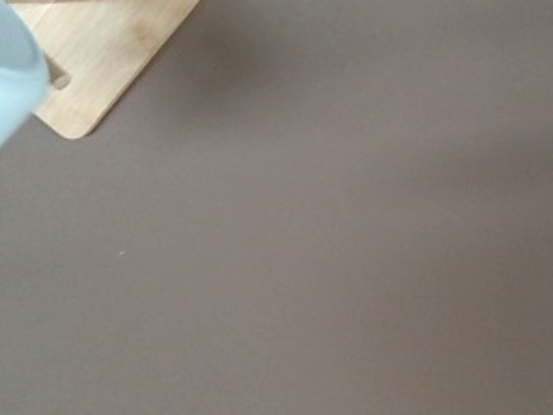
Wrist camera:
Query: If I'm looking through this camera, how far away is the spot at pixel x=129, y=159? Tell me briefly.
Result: The camera is 0.552 m from the spot at pixel x=129, y=159.
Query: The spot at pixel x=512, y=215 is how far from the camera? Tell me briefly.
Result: Maybe 0.520 m.
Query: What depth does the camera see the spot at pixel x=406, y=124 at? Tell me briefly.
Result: 0.514 m or so.
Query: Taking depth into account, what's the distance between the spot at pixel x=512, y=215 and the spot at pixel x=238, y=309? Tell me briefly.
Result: About 0.222 m.
